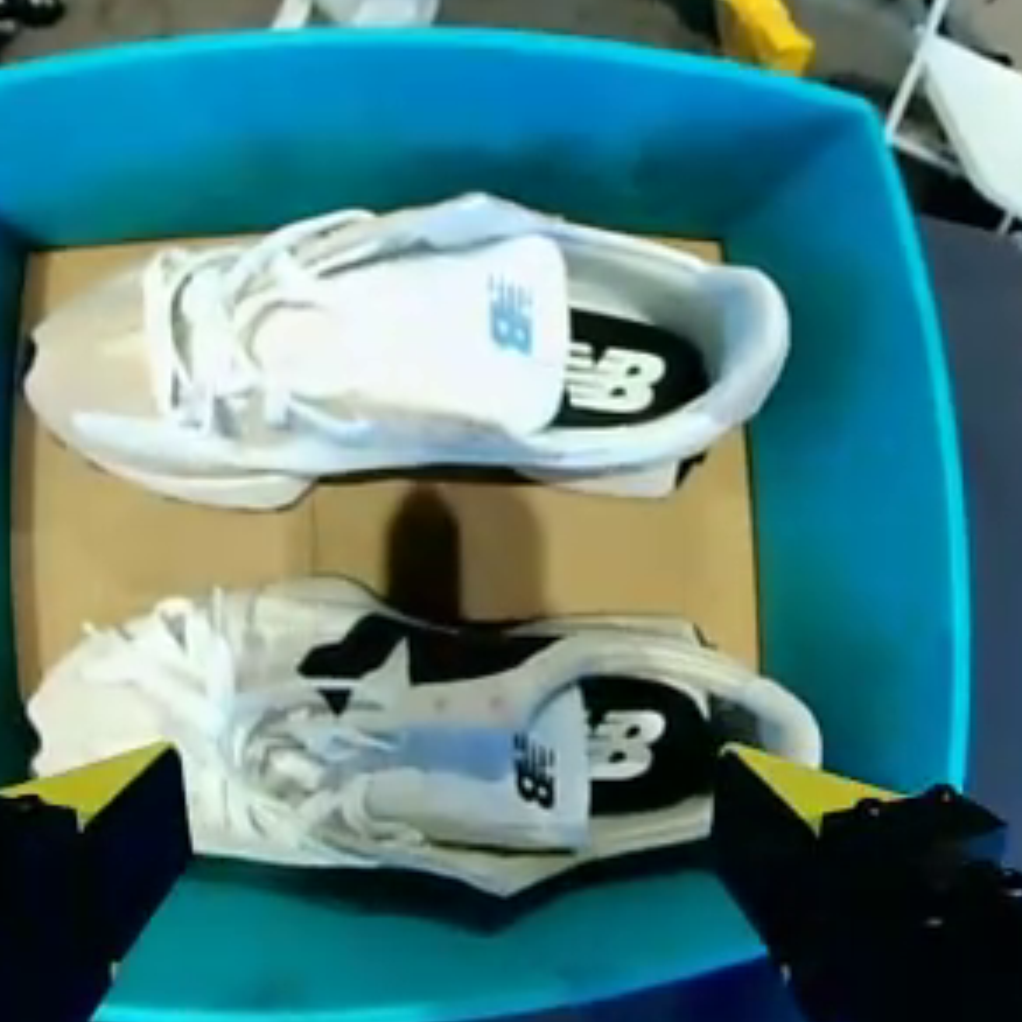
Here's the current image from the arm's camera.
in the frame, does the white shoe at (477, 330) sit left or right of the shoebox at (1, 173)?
Right.
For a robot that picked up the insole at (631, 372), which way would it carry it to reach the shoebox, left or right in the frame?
Left.
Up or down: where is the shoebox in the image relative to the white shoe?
Up.
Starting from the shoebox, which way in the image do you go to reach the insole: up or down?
Down.
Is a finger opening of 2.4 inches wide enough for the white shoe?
No.
